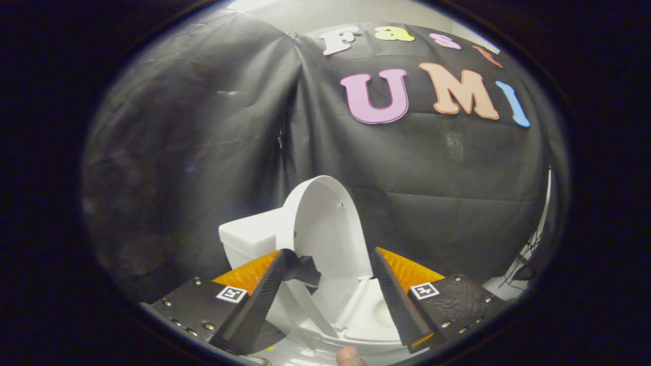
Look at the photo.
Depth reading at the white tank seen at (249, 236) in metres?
0.221 metres
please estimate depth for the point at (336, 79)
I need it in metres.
0.737 metres
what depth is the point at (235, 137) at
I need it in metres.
0.482 metres
